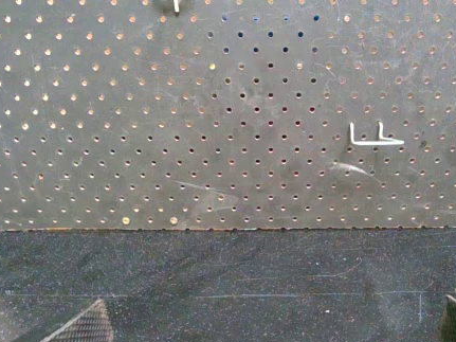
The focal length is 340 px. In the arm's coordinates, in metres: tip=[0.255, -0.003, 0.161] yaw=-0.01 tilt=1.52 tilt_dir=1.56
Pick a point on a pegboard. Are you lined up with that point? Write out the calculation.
Pegboard: at (135, 115)
Spot straight below the gripper: below the image
Offset right in the image ~ -0.138 m
Offset up in the image ~ 0.240 m
Image right, in the arm's axes = (cos(yaw), sin(yaw)) = (cos(-0.01), sin(-0.01)) = (1.000, -0.010)
Image up, in the arm's axes = (-sin(yaw), cos(yaw)) = (0.010, 1.000)
Move = offset right * image right + offset up * image up = -0.138 * (1.000, -0.010) + 0.240 * (0.010, 1.000) = (-0.136, 0.241) m
Goal = tip + move = (0.255, -0.003) + (-0.136, 0.241) = (0.119, 0.238) m
Distance to move = sqrt((-0.136)**2 + 0.241**2) = 0.277 m
Lined up (within 0.02 m)? 0.277 >= 0.02, so no
